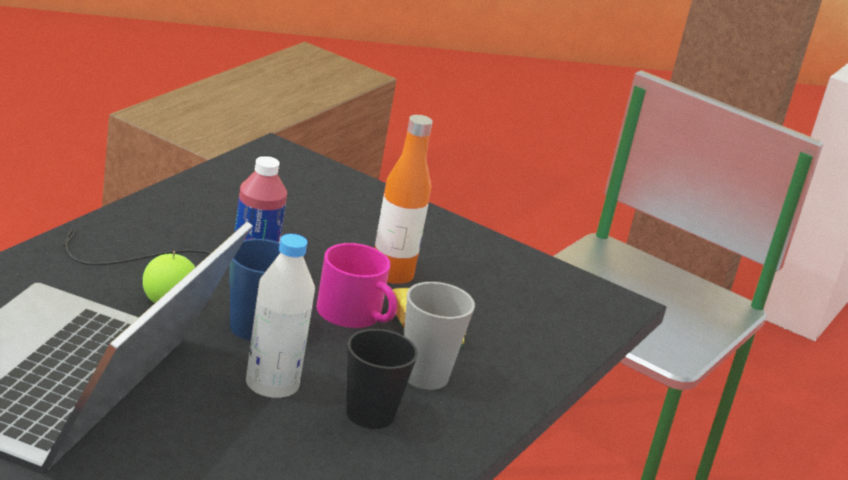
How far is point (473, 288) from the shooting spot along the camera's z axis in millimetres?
2037

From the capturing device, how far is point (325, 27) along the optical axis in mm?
5333

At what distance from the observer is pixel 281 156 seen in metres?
2.295

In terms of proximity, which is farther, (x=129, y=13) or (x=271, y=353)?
(x=129, y=13)

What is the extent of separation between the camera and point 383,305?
195.6 cm

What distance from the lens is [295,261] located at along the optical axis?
1.667m

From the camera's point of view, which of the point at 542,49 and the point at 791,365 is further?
the point at 542,49

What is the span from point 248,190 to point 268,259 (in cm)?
14.6

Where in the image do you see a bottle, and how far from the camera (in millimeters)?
[281, 322], 1682 millimeters

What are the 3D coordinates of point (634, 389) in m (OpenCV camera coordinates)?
(0.515, 0.365, 3.632)

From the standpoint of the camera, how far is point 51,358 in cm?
169.9

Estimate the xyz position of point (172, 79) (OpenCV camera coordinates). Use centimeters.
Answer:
(-81.1, -51.7, 479.0)

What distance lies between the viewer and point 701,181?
3.116 m

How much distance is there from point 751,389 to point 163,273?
2.244m

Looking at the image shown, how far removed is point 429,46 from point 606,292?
3.447 m

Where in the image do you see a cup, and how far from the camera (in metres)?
(375, 382), 1.668 metres

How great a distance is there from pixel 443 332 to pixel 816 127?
2.304 meters

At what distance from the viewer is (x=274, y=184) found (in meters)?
1.957

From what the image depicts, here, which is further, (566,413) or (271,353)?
(566,413)
